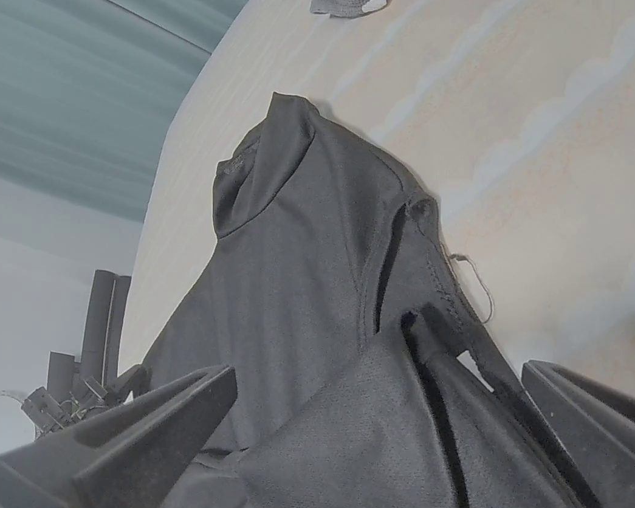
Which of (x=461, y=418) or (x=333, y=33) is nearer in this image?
(x=461, y=418)

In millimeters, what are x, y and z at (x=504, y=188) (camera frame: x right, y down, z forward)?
(80, -27, 118)

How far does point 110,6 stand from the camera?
0.999 m

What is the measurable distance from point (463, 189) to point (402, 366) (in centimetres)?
8.4

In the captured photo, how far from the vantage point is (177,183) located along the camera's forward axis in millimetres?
706

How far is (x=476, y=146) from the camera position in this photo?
13.2 cm

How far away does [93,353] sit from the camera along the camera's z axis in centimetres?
189.8

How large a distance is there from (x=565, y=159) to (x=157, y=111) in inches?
75.01

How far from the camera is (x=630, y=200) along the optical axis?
2.99 inches

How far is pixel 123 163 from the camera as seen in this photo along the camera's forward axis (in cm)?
187.3

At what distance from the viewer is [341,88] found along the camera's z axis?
239 millimetres

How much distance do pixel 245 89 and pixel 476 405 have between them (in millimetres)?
520

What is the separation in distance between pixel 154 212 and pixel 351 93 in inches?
33.13

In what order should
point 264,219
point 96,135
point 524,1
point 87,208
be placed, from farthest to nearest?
1. point 87,208
2. point 96,135
3. point 264,219
4. point 524,1

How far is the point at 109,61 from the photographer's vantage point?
1.235m

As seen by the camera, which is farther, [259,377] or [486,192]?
[259,377]

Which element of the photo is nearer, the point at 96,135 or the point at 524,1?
the point at 524,1

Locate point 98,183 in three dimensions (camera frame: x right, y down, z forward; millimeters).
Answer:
(-1562, -445, 1997)

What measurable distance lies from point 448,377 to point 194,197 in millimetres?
509

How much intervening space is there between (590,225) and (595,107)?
5.1 centimetres

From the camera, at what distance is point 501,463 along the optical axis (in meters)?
0.087

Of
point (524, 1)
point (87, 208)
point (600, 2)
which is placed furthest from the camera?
point (87, 208)

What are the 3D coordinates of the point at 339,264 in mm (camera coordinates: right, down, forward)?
(13, 6, 184)
